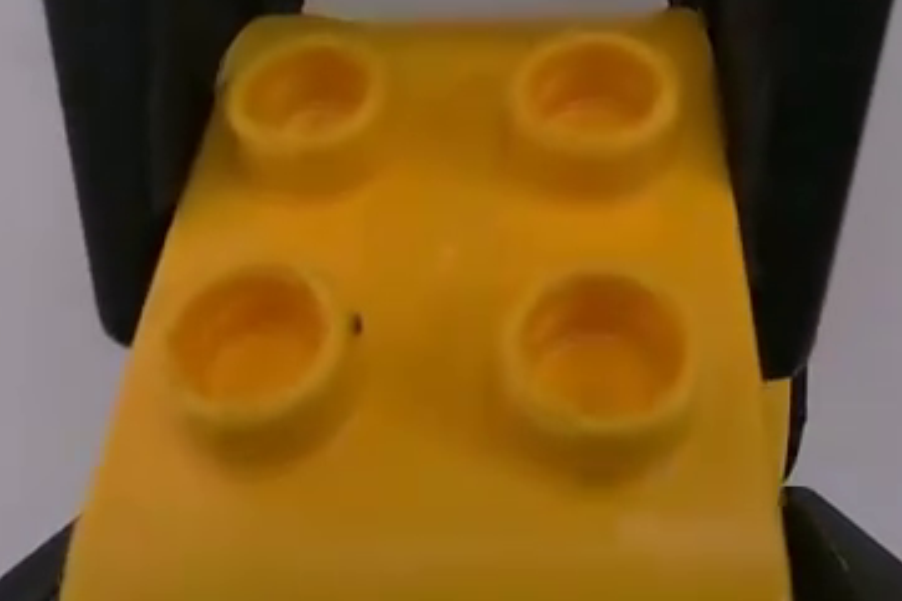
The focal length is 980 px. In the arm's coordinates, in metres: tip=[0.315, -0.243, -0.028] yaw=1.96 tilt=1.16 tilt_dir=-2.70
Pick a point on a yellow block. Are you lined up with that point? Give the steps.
Yellow block: at (432, 517)
Going straight down, the gripper lands at: (445, 549)
Gap right in the image ~ 0.004 m
Gap up in the image ~ -0.016 m (measured parallel to the ground, though from here the point appears above the landing spot)
Image right, in the arm's axes = (cos(yaw), sin(yaw)) = (cos(1.96), sin(1.96)) = (-0.379, 0.925)
Image up, in the arm's axes = (-sin(yaw), cos(yaw)) = (-0.925, -0.379)
Move = gap right * image right + gap up * image up = 0.004 * (-0.379, 0.925) + (-0.016) * (-0.925, -0.379) = (0.013, 0.010) m
Goal = tip + move = (0.315, -0.243) + (0.013, 0.010) = (0.328, -0.233) m
Distance to move = sqrt(0.013**2 + 0.010**2) = 0.016 m
Lined up (within 0.02 m)? 0.016 < 0.02, so yes
